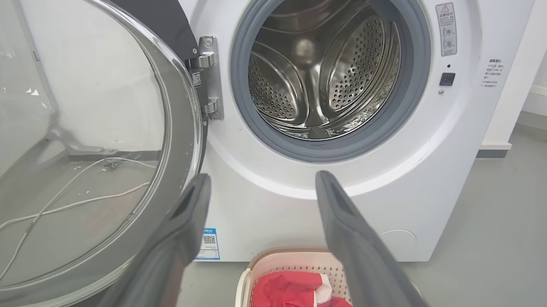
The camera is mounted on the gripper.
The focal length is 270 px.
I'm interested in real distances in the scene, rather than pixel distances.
Question: How far off is pixel column 541, row 75 from pixel column 419, row 51?
Answer: Roughly 159 cm in a straight line.

Question: How far from the camera would you say pixel column 434, row 267 is?
Answer: It's about 68 cm away.

Question: Is it pixel column 419, row 51 or pixel column 541, row 75 that's closer to the camera?
Answer: The closer one is pixel column 419, row 51.

Question: camera to pixel column 396, row 137 distance pls
Answer: About 52 cm from the camera.

Question: Which would the camera see as farther away: pixel column 476, row 201 or pixel column 484, row 84?
Answer: Pixel column 476, row 201, I'd say.

Question: Say the depth of pixel column 463, row 60.
Answer: Roughly 44 cm.

